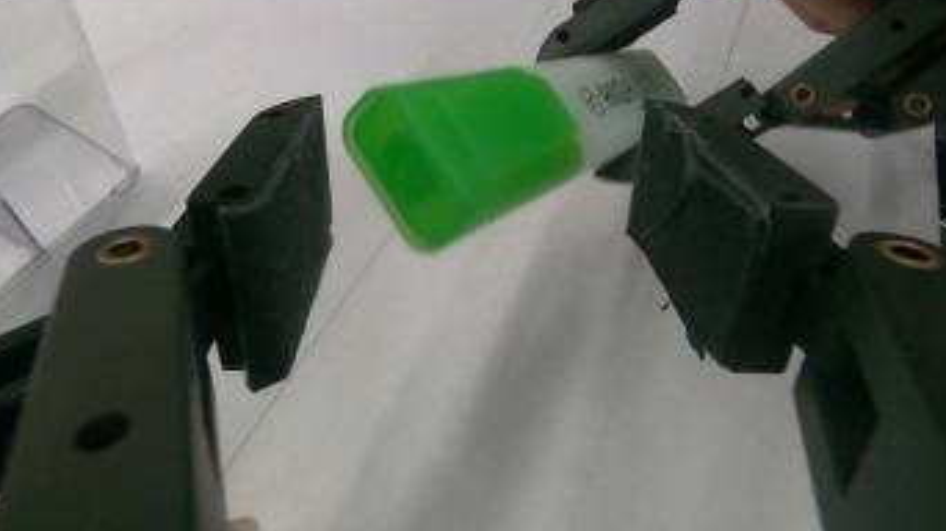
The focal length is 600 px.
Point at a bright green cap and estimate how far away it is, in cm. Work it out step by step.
Location: (460, 142)
Endpoints: (433, 82), (502, 211)
Span in the image = sqrt((502 - 433)^2 + (211 - 82)^2) = 146 px
Physical span ≈ 2.4 cm
Depth = focal length * physical span / span in the image = 600 * 2.4 / 146 = 9.9 cm
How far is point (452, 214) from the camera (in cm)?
9.6
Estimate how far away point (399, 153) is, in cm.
9.6
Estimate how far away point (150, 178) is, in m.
0.212
